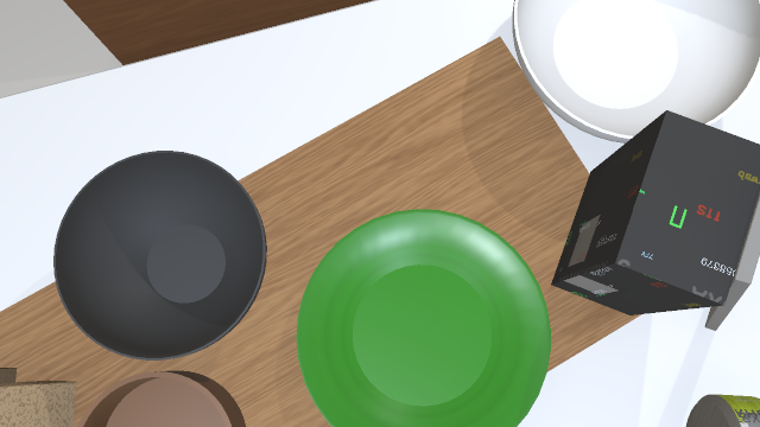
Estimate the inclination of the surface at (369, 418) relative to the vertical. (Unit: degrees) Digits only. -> 64
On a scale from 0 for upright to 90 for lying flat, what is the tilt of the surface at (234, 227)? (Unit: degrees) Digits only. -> 45
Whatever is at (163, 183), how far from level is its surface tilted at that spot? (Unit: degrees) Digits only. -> 56
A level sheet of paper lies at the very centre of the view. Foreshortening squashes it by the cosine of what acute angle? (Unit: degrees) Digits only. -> 10
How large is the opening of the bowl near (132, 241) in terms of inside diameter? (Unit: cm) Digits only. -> 13.6
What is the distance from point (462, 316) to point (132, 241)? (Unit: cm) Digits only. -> 24.9
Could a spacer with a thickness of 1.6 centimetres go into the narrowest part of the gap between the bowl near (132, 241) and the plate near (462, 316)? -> Yes
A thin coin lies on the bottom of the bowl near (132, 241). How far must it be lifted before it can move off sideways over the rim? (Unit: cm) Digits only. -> 6.5
